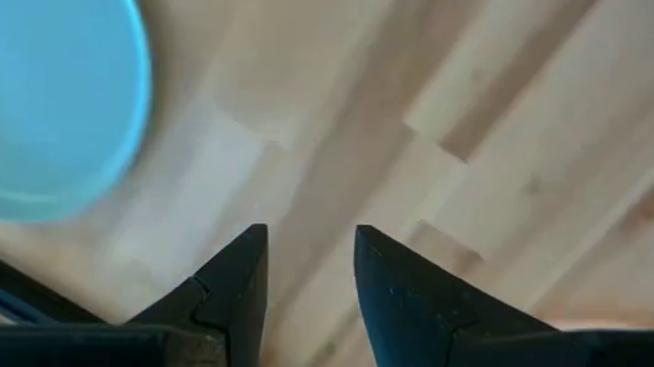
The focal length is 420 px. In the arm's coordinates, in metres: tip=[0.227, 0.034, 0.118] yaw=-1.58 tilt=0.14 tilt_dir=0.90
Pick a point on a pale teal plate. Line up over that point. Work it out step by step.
Pale teal plate: at (7, 70)
Where the gripper would land: (323, 145)
Offset right in the image: about -0.184 m
Offset up in the image: about 0.042 m
Image right, in the arm's axes = (cos(yaw), sin(yaw)) = (cos(-1.58), sin(-1.58)) = (-0.009, -1.000)
Image up, in the arm's axes = (-sin(yaw), cos(yaw)) = (1.000, -0.009)
Move = offset right * image right + offset up * image up = -0.184 * (-0.009, -1.000) + 0.042 * (1.000, -0.009) = (0.044, 0.184) m
New position = tip + move = (0.227, 0.034) + (0.044, 0.184) = (0.271, 0.218) m
Distance to move = sqrt(0.044^2 + 0.184^2) = 0.189 m
Lined up before the move (within 0.02 m)? 0.189 >= 0.02, so no
